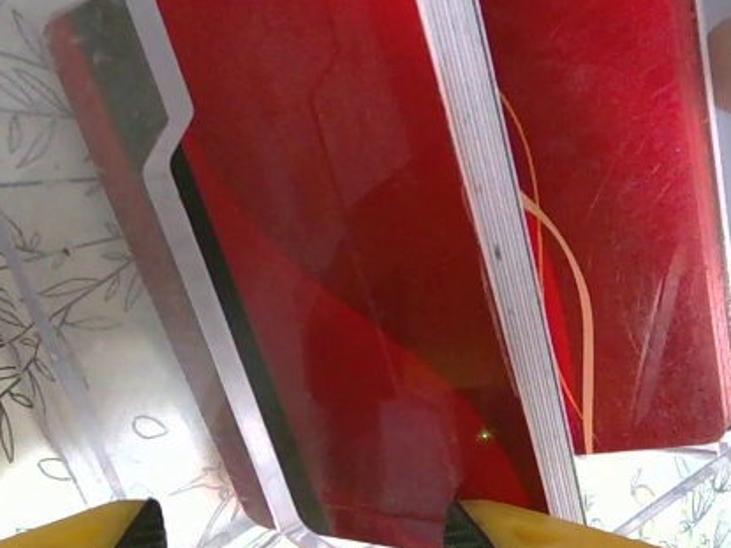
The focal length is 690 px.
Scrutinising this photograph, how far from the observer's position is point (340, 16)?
0.224 feet

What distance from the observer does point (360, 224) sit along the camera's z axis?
0.08 m

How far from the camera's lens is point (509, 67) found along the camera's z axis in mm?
83

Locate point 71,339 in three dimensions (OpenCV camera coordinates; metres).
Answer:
(-0.046, 0.010, 0.103)

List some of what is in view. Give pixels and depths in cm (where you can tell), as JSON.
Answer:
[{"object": "credit cards", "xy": [324, 208], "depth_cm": 7.9}, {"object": "clear plastic box", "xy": [9, 122]}]

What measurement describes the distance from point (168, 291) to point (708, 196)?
78 millimetres

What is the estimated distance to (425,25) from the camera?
2.65 inches

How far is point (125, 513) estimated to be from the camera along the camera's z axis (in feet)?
0.27

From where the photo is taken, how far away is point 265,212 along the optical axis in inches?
3.27

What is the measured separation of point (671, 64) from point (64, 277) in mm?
88

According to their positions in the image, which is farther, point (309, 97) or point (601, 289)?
point (601, 289)

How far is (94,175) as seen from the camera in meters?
0.10

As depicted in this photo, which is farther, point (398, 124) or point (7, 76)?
point (7, 76)

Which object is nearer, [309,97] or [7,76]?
[309,97]

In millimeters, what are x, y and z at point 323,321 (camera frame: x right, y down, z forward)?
(-6, 6, 88)

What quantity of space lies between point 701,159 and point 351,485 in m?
0.07

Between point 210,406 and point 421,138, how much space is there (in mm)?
69

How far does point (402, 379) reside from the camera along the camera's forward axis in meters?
0.09
